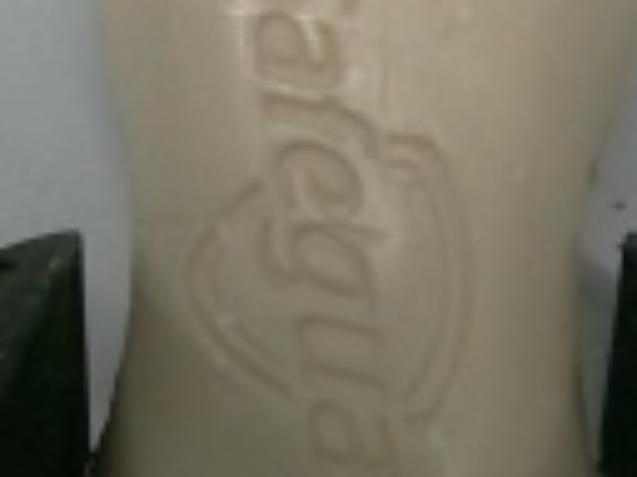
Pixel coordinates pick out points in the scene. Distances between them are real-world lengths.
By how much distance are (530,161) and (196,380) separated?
3.0 cm

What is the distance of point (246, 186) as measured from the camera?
0.082 m

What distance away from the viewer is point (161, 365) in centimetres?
8.2

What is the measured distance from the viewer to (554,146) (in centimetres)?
8.5

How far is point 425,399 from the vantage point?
8.0 cm

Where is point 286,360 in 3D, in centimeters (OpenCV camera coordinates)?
(-0.2, 0.9, 8.0)

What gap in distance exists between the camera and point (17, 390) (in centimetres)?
7.4

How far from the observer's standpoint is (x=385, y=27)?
0.083 m

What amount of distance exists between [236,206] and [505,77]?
0.023 metres

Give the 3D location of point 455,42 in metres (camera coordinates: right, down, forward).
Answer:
(0.010, -0.015, 0.083)

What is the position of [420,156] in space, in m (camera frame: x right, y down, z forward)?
(0.008, -0.006, 0.082)

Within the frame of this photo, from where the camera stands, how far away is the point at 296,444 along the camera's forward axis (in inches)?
3.13

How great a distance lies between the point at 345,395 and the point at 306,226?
0.042ft

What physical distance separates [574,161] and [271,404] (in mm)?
31

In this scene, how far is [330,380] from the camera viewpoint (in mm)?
80

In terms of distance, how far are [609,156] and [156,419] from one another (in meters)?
0.059

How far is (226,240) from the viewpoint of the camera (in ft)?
0.268
